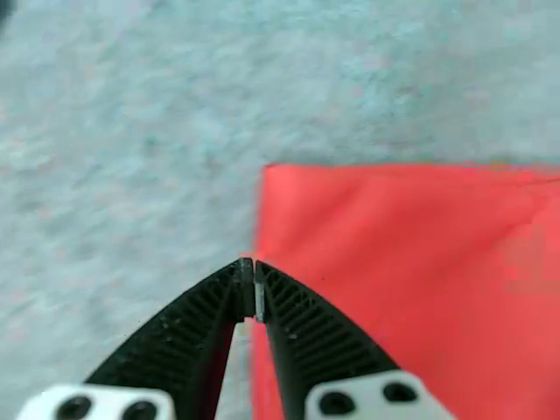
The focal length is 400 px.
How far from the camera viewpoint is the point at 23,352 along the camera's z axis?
168 mm

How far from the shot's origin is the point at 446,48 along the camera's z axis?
0.194 metres

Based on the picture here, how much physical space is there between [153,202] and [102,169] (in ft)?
0.084

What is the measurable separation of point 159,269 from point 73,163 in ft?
0.192

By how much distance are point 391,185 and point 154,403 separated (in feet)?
0.471

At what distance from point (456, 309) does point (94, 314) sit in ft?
0.532

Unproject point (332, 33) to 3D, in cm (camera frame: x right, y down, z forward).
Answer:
(3.0, -8.0, 18.6)

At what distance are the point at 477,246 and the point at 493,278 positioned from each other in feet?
0.057

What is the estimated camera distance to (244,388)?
0.181 m

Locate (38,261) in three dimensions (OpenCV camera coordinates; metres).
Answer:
(-0.097, 0.024, 0.169)

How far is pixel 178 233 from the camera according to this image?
17.7cm

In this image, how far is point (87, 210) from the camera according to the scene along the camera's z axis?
0.564 ft

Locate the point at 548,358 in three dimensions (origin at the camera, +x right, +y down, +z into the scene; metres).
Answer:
(0.131, 0.072, 0.186)

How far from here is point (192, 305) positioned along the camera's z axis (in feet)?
0.344

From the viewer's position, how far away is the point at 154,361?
8.6 centimetres

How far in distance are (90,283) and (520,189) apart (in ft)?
0.669

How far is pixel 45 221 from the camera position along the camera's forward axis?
170mm

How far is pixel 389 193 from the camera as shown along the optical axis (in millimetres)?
182
